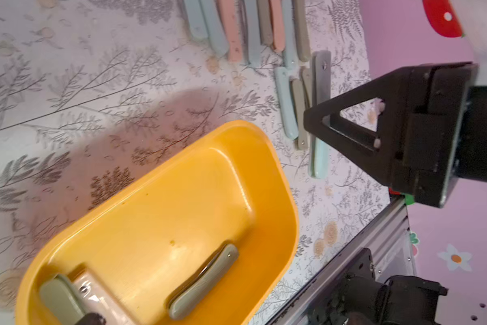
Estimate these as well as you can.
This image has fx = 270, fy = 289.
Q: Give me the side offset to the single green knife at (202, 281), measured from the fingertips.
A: Left: 3.1 centimeters.
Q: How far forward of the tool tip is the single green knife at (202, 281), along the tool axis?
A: 15.1 centimeters.
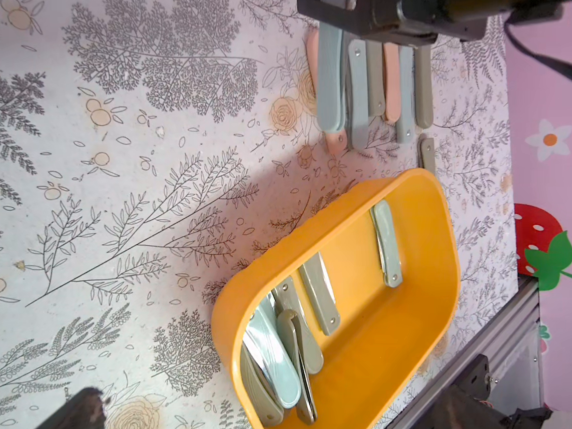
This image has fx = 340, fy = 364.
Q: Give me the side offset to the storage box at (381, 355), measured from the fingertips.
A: Right: 10.1 centimeters.
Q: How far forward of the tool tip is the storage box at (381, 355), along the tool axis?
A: 17.0 centimeters.
